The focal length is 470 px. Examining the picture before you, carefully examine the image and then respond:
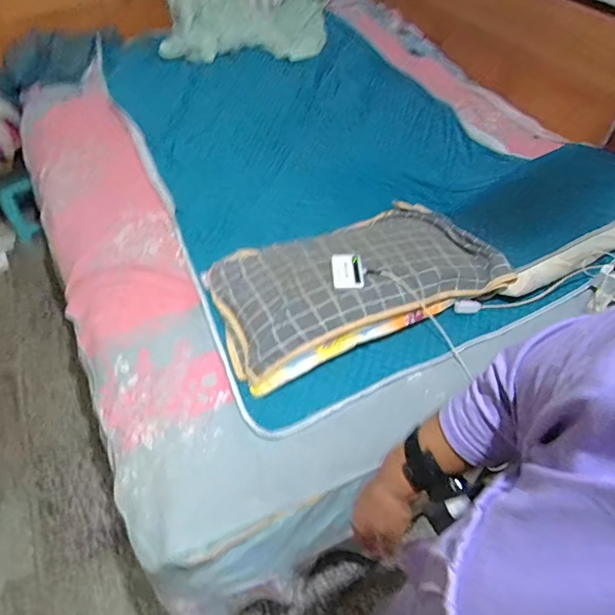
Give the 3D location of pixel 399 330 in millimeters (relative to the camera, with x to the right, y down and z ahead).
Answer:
(203, 51, 1028)

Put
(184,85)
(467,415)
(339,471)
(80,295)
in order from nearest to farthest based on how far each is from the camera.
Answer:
(467,415) → (339,471) → (80,295) → (184,85)

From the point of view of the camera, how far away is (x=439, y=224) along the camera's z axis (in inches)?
47.41

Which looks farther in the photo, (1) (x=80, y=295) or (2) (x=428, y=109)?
(2) (x=428, y=109)

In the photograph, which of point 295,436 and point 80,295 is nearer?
point 295,436

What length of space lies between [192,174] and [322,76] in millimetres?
589

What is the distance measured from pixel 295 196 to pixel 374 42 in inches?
39.08

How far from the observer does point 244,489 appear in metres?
0.86

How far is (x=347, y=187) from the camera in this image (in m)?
1.48

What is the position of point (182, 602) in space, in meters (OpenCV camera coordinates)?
(-0.231, 0.543, 0.860)

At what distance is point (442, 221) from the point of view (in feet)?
3.98

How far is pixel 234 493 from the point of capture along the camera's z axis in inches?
33.68

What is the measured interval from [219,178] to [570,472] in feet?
4.94

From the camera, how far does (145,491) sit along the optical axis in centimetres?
85.8

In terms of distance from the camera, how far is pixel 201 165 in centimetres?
163.0

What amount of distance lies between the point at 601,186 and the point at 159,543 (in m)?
1.35

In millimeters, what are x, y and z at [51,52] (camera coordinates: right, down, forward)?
(-976, -973, 1777)

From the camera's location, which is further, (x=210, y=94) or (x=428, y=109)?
(x=210, y=94)

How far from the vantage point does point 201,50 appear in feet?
6.09

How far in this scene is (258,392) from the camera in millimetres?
912

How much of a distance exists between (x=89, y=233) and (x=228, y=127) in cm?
69.6

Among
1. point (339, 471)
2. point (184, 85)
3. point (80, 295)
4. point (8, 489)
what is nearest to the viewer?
point (339, 471)

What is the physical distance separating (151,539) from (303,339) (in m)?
0.45
